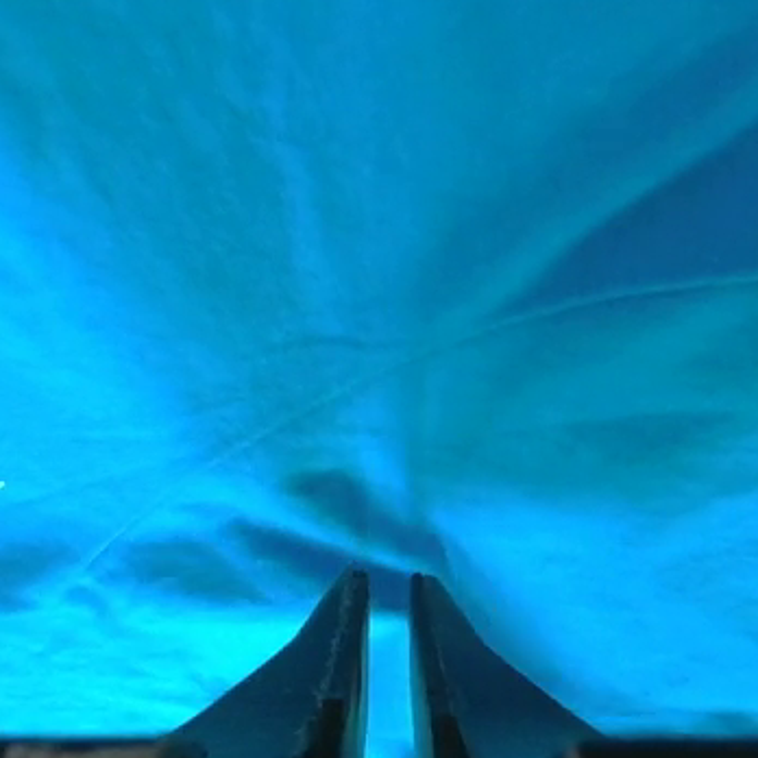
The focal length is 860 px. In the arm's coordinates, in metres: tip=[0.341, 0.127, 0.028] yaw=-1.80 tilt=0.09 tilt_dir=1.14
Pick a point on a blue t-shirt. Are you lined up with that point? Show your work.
Blue t-shirt: at (347, 234)
Going straight down, the gripper lands at: (391, 548)
Gap right in the image ≈ -0.005 m
Gap up in the image ≈ 0.065 m
Image right, in the arm's axes = (cos(yaw), sin(yaw)) = (cos(-1.80), sin(-1.80)) = (-0.227, -0.974)
Image up, in the arm's axes = (-sin(yaw), cos(yaw)) = (0.974, -0.227)
Move = gap right × image right + gap up × image up = -0.005 × (-0.227, -0.974) + 0.065 × (0.974, -0.227) = (0.064, -0.010) m
Target = tip + move = (0.341, 0.127) + (0.064, -0.010) = (0.405, 0.117) m
Distance to move = √(0.064² + (-0.010)²) = 0.065 m
Lined up (within 0.02 m)? 0.065 ≥ 0.02, so no
